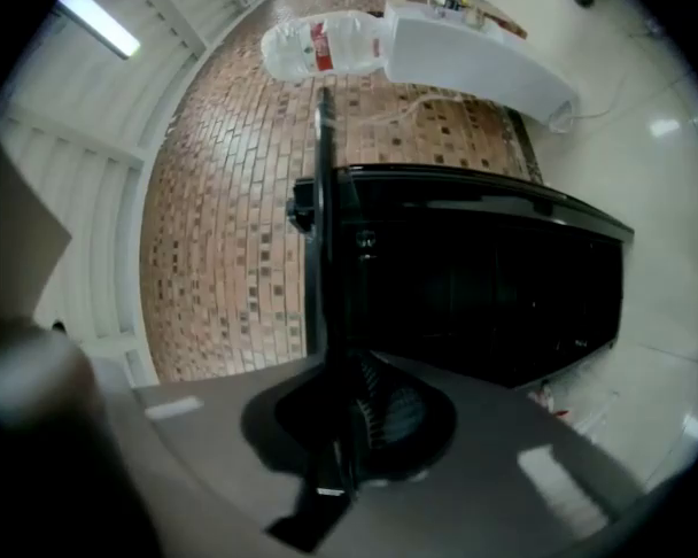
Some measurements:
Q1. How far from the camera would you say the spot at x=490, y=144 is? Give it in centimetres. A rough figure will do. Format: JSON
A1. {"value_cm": 54}

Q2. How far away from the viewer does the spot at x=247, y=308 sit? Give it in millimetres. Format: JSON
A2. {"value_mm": 664}

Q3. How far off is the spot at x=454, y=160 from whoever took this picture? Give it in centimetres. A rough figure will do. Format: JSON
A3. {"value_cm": 56}

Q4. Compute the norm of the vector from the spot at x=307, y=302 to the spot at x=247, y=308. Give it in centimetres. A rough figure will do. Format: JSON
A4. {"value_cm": 54}

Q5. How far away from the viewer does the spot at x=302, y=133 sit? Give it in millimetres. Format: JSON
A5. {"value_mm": 605}

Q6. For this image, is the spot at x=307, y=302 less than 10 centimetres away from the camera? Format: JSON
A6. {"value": false}

